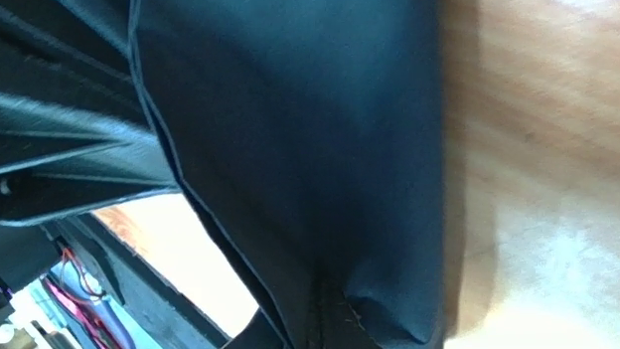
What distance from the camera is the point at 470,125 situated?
11.4 centimetres

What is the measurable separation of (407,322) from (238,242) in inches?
2.17

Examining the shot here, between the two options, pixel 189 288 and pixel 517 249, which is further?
pixel 189 288

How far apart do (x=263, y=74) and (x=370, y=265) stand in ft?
0.16

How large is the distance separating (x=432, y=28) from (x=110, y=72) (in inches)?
3.37

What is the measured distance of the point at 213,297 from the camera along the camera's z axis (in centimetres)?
33.1

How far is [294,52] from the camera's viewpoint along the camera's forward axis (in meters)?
0.13

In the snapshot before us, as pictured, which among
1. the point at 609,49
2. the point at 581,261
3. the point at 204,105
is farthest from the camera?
the point at 204,105

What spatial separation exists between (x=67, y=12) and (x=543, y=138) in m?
0.12

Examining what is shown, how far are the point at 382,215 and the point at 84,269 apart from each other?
18.27 inches

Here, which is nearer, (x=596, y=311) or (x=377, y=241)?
(x=596, y=311)

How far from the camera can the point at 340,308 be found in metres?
0.12

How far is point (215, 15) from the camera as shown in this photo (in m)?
0.13

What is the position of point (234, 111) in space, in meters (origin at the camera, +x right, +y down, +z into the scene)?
(-0.016, -0.013, 0.136)

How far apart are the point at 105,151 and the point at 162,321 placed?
1.072ft

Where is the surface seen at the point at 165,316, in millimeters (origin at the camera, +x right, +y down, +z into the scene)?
(-104, 102, 453)

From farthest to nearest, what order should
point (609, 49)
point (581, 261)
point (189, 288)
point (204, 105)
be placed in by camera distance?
point (189, 288), point (204, 105), point (581, 261), point (609, 49)

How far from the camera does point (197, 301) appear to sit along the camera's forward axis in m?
0.36

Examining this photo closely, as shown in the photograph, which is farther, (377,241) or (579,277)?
(377,241)

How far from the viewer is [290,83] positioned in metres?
0.13

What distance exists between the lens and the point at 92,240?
0.48 metres

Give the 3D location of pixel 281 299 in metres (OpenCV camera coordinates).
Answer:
(-0.005, 0.023, 0.118)

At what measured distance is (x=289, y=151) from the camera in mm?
137
